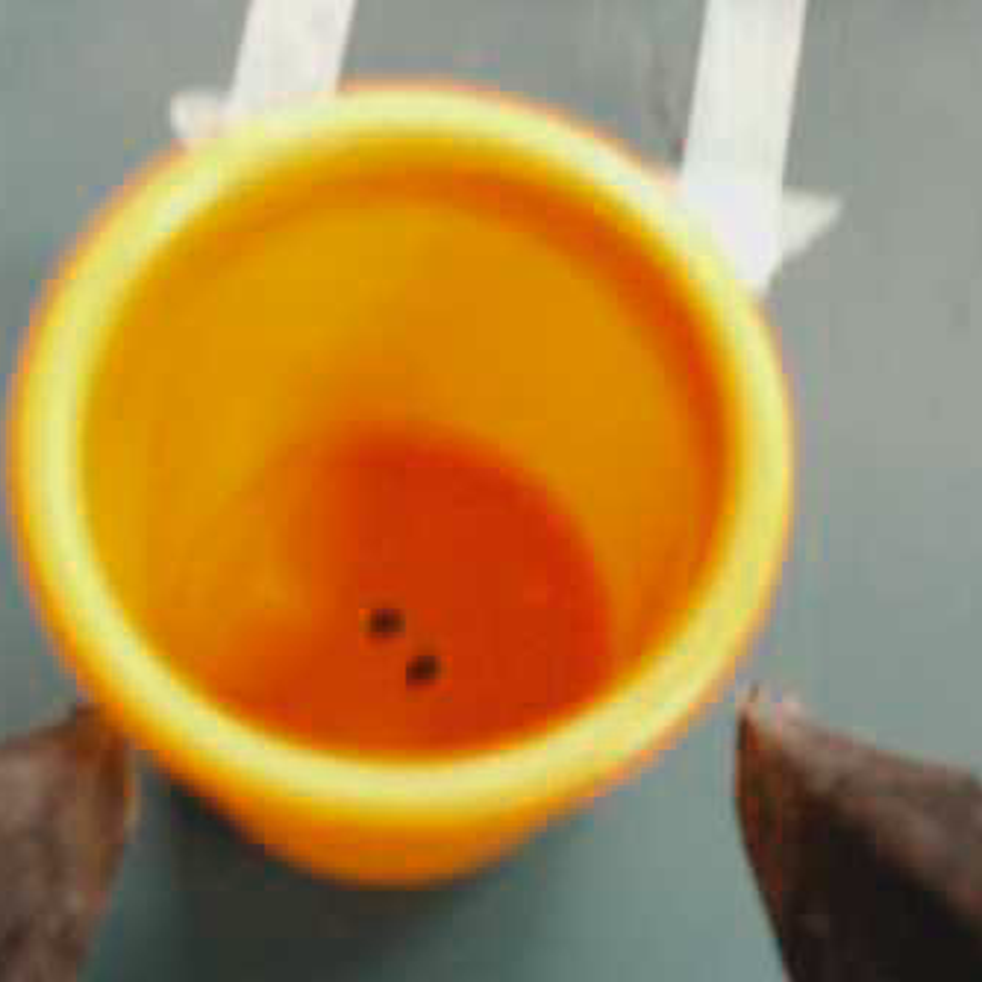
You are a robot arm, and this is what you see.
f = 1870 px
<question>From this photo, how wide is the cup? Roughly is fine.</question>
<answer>roughly 0.06 m</answer>
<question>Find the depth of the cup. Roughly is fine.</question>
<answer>roughly 0.19 m</answer>
